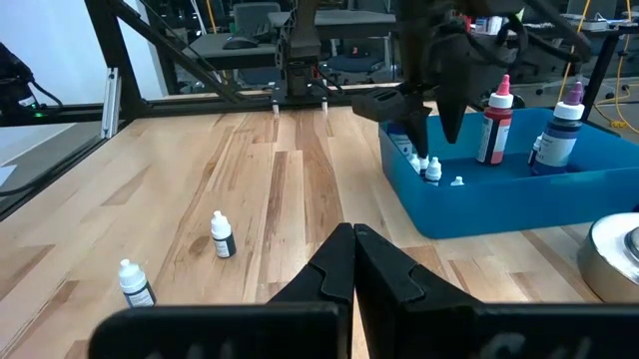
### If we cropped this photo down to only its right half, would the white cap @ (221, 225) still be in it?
no

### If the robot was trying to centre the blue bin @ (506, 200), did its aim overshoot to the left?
yes

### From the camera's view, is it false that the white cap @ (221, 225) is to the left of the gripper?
no

